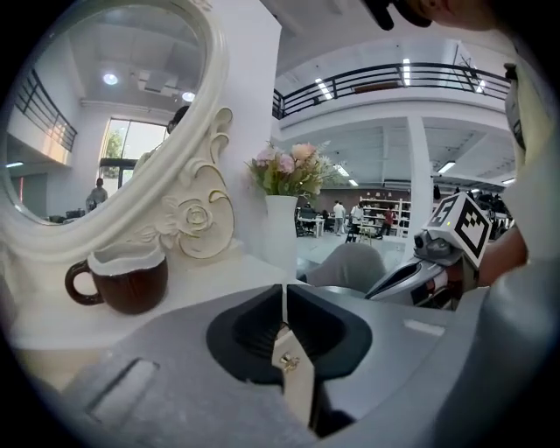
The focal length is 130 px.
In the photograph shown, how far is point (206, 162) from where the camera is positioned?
0.21 m

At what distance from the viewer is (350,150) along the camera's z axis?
2813 millimetres

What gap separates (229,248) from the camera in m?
0.28

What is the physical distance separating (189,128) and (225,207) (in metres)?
0.16

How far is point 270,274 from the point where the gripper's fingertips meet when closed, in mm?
140

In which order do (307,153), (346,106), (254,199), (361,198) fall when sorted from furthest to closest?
(361,198)
(346,106)
(254,199)
(307,153)

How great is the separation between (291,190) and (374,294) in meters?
0.26

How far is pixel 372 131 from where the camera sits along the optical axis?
6.083ft

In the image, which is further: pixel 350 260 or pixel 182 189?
pixel 350 260

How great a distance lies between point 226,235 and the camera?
0.861 ft

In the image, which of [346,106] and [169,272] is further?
[346,106]

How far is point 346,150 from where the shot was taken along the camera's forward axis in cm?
287.0

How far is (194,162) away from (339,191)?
16.075 feet

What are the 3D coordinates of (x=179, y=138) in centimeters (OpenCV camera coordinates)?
(-16.6, -13.4, 16.2)

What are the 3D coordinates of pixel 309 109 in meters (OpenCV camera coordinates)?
(0.515, -2.105, 2.032)

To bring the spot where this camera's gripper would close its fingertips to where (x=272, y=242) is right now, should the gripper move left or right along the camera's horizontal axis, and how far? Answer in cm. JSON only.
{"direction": "left", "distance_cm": 2.9}

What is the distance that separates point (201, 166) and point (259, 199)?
6.40 inches

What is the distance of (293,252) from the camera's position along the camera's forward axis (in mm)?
318

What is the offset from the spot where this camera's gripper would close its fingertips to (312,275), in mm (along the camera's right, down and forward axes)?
(165, 252, 588)

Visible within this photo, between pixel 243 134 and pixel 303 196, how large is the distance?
21.7 cm

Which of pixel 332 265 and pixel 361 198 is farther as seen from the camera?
pixel 361 198

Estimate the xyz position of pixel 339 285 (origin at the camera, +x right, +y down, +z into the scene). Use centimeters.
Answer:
(35.4, 39.7, 72.1)

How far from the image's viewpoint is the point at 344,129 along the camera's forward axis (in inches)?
74.88

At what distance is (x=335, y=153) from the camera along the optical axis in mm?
3144

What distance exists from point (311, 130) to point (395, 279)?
2.68 meters

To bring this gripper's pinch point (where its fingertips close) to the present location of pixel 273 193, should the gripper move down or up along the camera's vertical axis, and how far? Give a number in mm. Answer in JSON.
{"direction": "up", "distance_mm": 113}

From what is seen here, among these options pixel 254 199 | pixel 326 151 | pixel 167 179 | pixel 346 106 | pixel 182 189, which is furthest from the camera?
pixel 326 151
